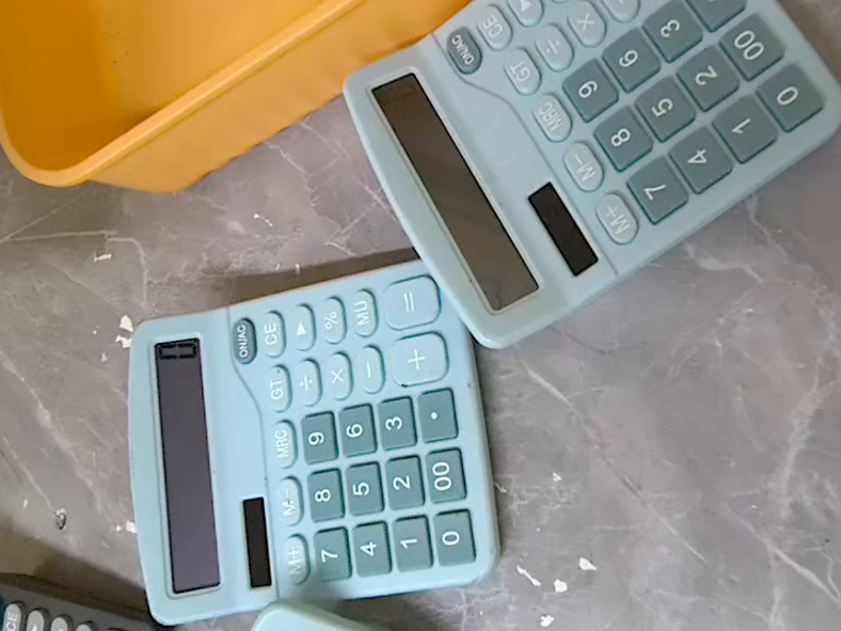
Question: Which side of the pale blue calculator near x=310, y=472, right or left, should a spoon go if it must sit between the pale blue calculator near x=310, y=472 and the light-blue calculator near x=623, y=89 in the picture?
Answer: Right.

Question: To drag a selection box from the center of the pale blue calculator near x=310, y=472 to the center of the light-blue calculator near x=623, y=89 in top-origin pixel coordinates, would the y displacement be positive or negative?
Answer: Negative.

Question: If x increases rightward in the image, is the image x of the pale blue calculator near x=310, y=472 minus the image x of the light-blue calculator near x=623, y=89 positive or negative?
Answer: Negative.

